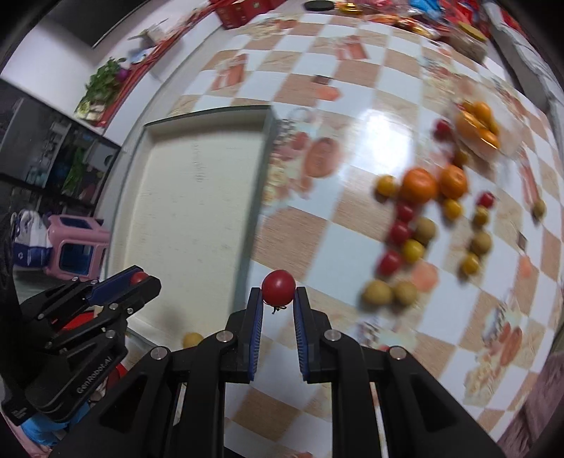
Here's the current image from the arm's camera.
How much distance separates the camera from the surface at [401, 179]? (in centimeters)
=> Approximately 17.5 centimeters.
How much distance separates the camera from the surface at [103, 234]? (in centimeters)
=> Approximately 95.1 centimeters.
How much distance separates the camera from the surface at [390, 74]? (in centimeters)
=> Approximately 21.1 centimeters.
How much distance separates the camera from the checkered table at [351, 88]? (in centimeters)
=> Approximately 22.3 centimeters.
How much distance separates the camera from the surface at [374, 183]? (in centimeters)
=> Approximately 20.1 centimeters.
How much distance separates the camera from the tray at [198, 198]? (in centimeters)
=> Approximately 24.4 centimeters.
